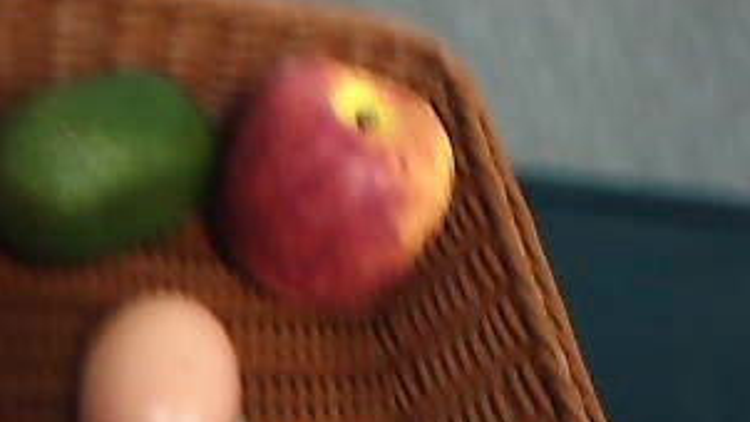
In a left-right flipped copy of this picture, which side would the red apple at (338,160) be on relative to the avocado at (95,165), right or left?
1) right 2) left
2
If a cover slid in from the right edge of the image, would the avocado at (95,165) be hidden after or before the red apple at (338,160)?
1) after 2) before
1
